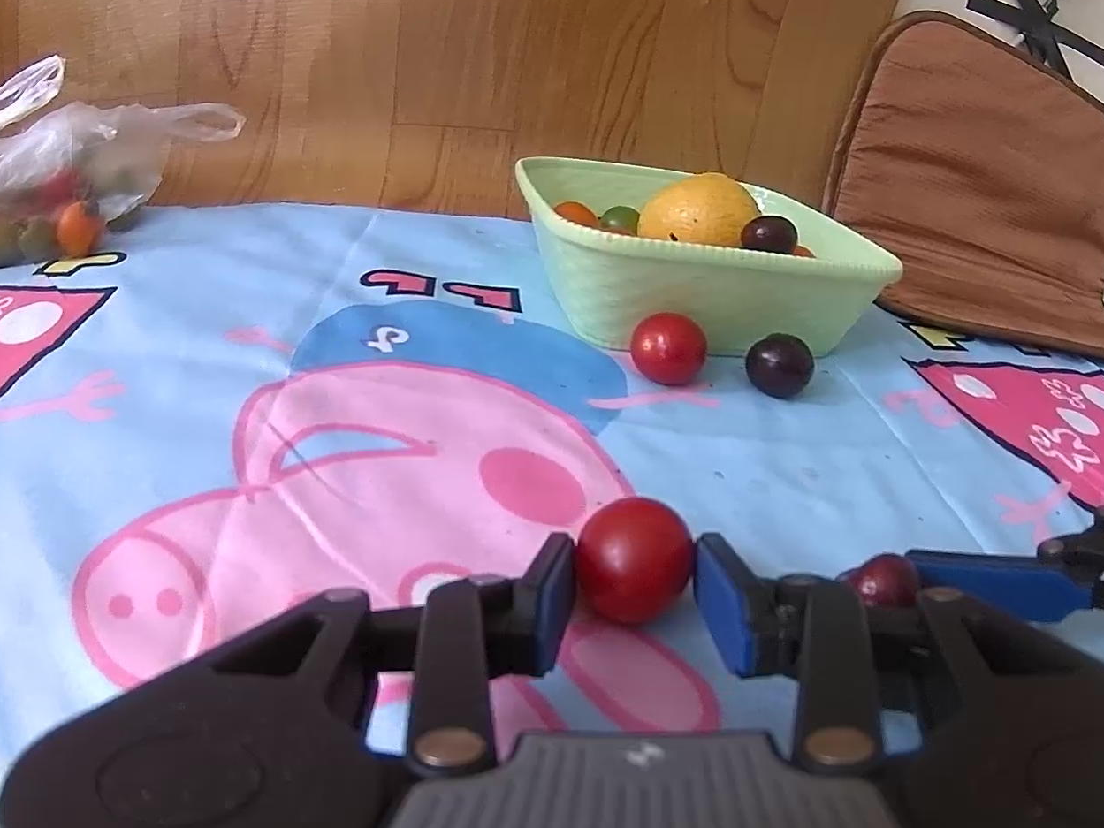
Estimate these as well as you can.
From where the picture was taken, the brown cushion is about 18.7in away.
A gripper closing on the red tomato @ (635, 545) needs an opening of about 1.1in.
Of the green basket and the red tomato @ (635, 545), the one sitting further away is the green basket.
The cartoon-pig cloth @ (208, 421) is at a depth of 7.0in.
